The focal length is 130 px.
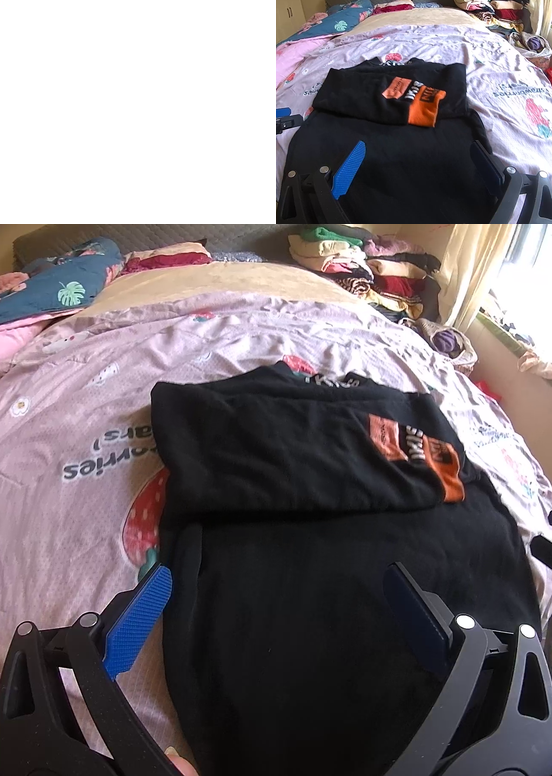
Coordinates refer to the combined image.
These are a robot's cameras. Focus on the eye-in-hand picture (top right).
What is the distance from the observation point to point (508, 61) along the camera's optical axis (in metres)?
0.362

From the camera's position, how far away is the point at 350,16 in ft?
2.738

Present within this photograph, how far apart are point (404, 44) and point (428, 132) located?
0.404m

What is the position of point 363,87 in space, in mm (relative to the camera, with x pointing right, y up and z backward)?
(-121, 57, -295)

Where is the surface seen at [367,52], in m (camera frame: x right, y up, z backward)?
(-0.184, 0.231, -0.460)

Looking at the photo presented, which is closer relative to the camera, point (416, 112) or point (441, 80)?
point (416, 112)

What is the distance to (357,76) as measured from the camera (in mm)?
322

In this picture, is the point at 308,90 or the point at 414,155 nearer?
the point at 414,155

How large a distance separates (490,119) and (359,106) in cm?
25.8

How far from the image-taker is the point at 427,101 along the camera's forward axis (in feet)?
0.820

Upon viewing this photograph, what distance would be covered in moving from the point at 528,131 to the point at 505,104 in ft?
0.275

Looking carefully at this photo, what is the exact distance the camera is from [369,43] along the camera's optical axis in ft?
1.695

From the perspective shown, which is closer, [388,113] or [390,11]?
[388,113]

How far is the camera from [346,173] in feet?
0.252

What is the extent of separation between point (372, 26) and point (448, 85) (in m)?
0.902

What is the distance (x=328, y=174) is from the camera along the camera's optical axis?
6.3 centimetres

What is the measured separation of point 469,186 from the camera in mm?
155
